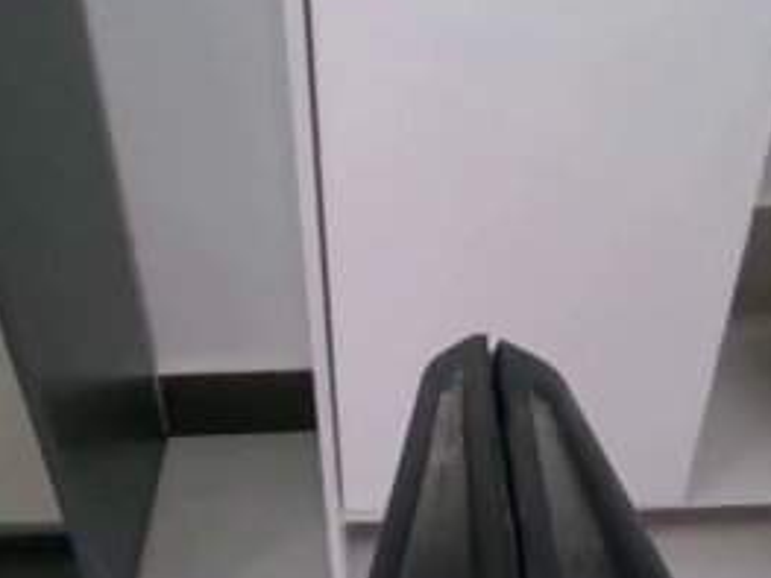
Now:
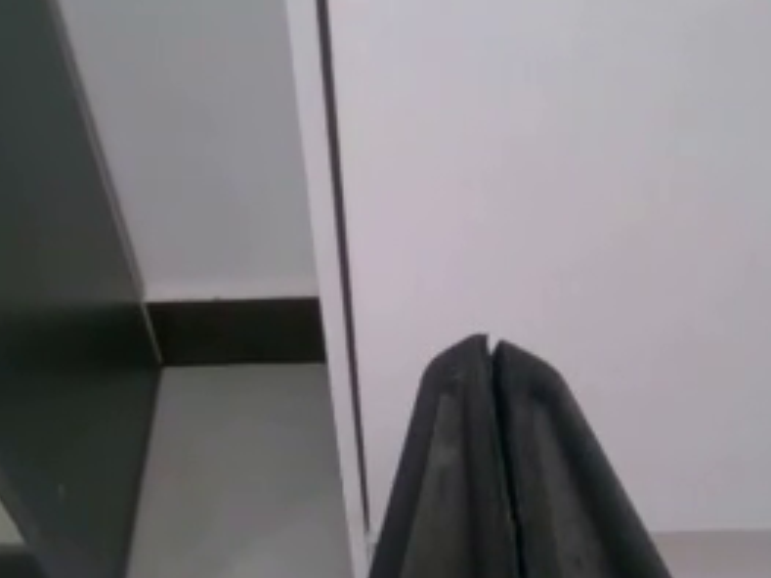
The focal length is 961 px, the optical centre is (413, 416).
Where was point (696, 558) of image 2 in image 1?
hidden
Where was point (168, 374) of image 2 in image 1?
[172, 443]
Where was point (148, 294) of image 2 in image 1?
[160, 369]
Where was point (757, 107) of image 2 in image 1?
[598, 138]
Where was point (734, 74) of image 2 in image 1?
[579, 115]
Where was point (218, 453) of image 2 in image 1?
[216, 501]
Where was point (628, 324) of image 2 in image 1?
[531, 311]
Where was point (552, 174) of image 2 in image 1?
[466, 189]
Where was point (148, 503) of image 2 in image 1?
[155, 540]
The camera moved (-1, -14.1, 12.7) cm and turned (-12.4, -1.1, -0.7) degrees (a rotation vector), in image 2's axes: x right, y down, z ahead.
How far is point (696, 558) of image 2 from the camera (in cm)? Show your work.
Same point in image 1: hidden, so can't triangulate
Estimated depth ≈ 63.7 cm
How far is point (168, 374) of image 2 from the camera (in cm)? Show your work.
Same point in image 1: (172, 443)
Lens distortion: small
Corrected for the turn = (172, 443) rotated by (12.4, 1.1, 0.7) degrees = (188, 230)
Shift in y = 230 − 374 = -144 px
Pixels from centre = 230 − 416 = -186 px
Depth = (focal length × move down − pixels from centre × move ahead) / shift = (961 × (-14.1) − (-186) × 12.7) / (-144) = (-13550.1 − (-2362.2)) / (-144) = -11187.9 / (-144) = 77.7 cm
